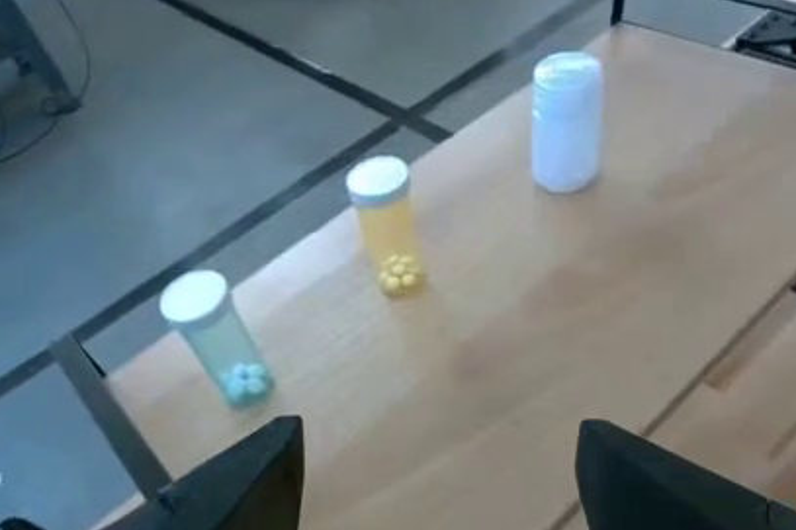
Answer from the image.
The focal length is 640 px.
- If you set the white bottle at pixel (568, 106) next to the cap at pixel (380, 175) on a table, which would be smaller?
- the cap
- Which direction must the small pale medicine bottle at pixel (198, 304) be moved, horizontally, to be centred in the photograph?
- right
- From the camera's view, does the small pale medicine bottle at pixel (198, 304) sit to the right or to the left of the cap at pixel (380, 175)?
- left
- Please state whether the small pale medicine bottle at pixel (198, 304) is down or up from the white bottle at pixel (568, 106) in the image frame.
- down
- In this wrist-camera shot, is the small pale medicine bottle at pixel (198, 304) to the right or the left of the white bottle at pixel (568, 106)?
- left
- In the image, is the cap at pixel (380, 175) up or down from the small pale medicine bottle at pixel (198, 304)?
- up
